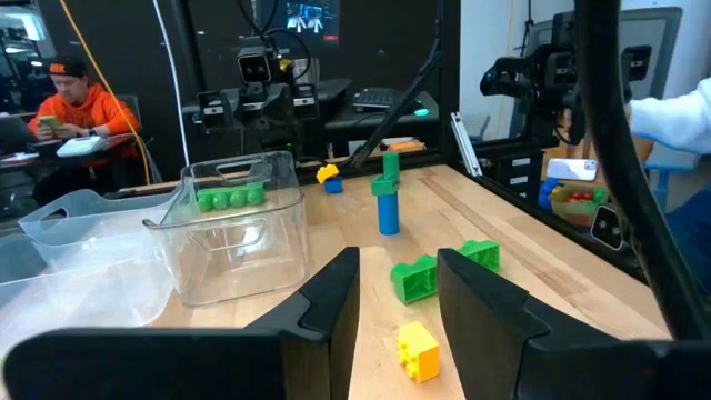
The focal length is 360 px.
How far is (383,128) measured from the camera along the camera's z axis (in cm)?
75.2

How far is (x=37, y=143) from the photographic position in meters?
1.746

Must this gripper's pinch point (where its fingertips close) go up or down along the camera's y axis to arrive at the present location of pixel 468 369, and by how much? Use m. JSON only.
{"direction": "down", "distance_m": 0.019}

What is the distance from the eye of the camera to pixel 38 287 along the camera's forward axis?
368 mm

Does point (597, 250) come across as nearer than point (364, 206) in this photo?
Yes

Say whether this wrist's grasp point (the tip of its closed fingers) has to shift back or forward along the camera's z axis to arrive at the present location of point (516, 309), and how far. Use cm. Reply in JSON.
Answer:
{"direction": "back", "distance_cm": 4.2}

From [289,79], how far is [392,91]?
2.439ft

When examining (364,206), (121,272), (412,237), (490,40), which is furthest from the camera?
(490,40)

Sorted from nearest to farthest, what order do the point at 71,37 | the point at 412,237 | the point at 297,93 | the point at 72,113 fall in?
the point at 412,237 → the point at 297,93 → the point at 72,113 → the point at 71,37

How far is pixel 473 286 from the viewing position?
0.079m

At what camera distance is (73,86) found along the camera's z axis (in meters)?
2.135

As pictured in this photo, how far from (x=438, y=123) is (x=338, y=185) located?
27.3 cm

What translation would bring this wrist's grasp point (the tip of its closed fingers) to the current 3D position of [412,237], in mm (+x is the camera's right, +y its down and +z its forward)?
(66, 28, 398)

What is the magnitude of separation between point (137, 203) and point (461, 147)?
65.0 centimetres

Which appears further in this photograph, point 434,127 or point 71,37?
point 71,37

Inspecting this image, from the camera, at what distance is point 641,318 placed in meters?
0.327

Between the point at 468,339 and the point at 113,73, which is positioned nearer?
the point at 468,339

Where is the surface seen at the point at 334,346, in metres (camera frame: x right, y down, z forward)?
(-0.004, 0.025, 0.064)

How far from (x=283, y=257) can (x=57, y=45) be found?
10.378 ft

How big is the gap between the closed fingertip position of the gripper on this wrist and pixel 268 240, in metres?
0.301

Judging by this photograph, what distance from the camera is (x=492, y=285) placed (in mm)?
78

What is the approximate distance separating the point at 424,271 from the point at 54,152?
205.7 cm

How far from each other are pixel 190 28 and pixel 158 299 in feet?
2.910

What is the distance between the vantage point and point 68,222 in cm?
56.3

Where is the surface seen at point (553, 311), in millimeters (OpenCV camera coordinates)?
(36, 20, 66)

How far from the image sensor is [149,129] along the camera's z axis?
2.770 meters

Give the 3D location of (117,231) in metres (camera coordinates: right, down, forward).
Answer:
(-0.414, 0.048, 0.610)
